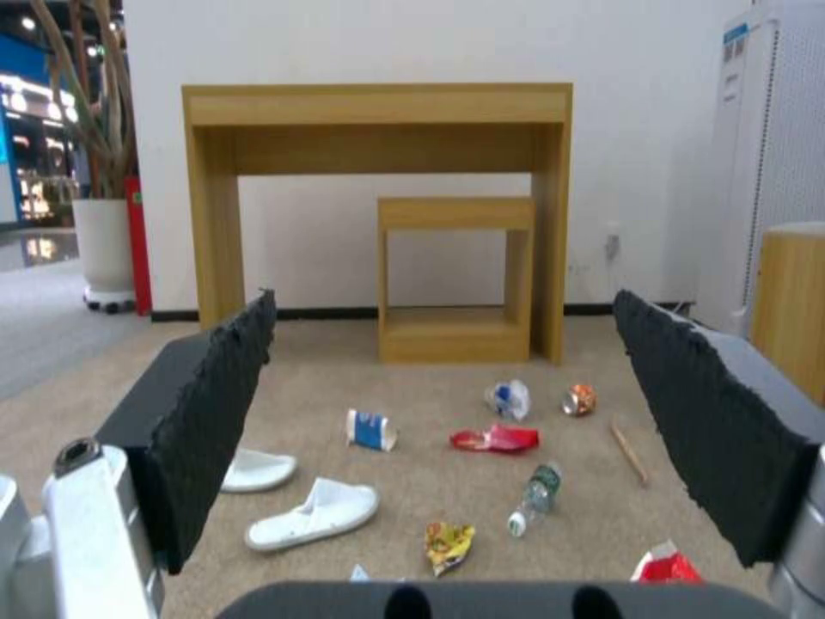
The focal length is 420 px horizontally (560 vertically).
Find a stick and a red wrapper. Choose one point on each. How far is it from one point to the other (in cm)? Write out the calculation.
Stick: pixel (628, 452), depth: about 103.2 cm
Red wrapper: pixel (511, 439), depth: about 105.2 cm
Gap in the image plane: about 28.8 cm
Depth gap = 105.2 - 103.2 = 2.0 cm
Straight-line distance = sqrt(gap in the image plane^2 + depth gap^2) = sqrt(28.8^2 + 2.0^2) = 28.9 cm
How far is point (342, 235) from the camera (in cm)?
214.2
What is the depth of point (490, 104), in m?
1.468
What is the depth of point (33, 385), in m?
1.447
